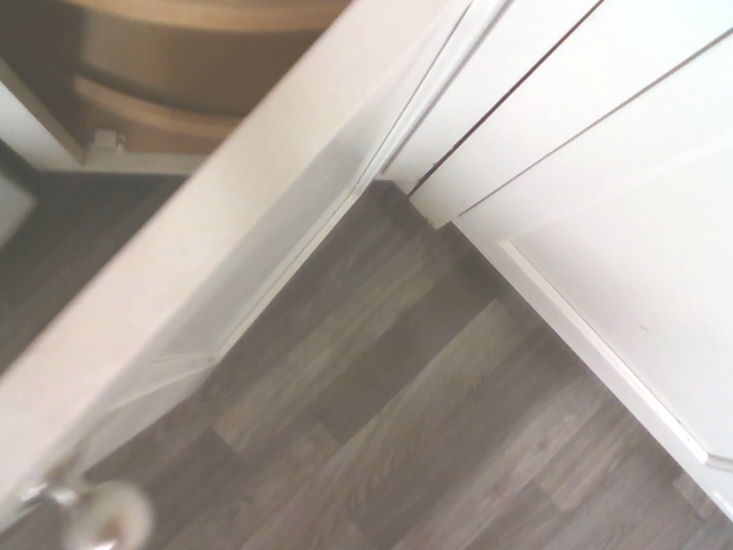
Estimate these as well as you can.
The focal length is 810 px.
<question>Quick one: depth of the surface at column 581, row 383?</question>
<answer>102.4 cm</answer>
<question>Who is nearer to the camera, the surface at column 418, row 239 or the surface at column 102, row 526?</question>
<answer>the surface at column 102, row 526</answer>
<question>Please report the distance between the lens and the surface at column 74, row 92.</question>
<answer>84.1 cm</answer>
<question>Which is farther out, the surface at column 453, row 438 or the surface at column 402, row 40?</question>
<answer>the surface at column 453, row 438</answer>
<question>What's the camera depth reading for the surface at column 314, row 449?</question>
<answer>97.4 cm</answer>
<question>Using depth, how far is the surface at column 102, row 526 from the surface at column 581, row 383?</question>
<answer>87.2 cm</answer>
